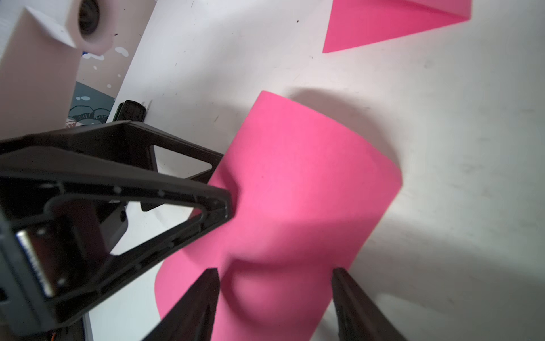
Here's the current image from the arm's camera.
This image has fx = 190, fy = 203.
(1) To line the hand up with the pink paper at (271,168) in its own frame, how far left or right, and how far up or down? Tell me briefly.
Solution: You'd move 0.2 centimetres left and 4.4 centimetres up.
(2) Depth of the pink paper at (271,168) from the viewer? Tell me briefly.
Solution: About 9.8 centimetres from the camera.
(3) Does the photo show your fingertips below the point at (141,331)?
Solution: No.
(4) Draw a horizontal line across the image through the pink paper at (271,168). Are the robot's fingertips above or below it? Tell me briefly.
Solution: In the image, the robot's fingertips are below the pink paper at (271,168).
